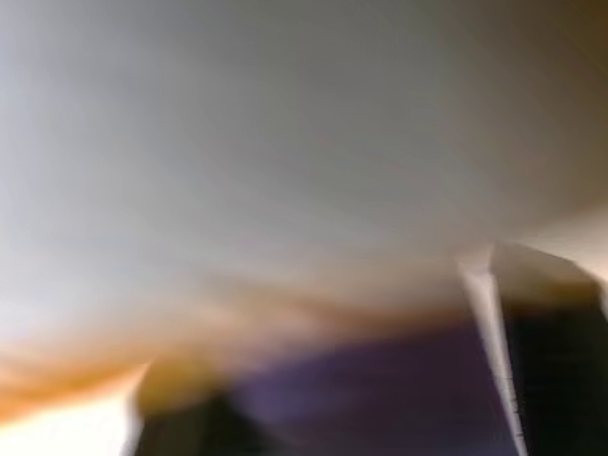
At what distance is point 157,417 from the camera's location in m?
0.065

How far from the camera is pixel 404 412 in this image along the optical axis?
0.252 ft

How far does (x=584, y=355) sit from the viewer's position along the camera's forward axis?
0.229ft

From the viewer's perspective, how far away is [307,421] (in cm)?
7.4
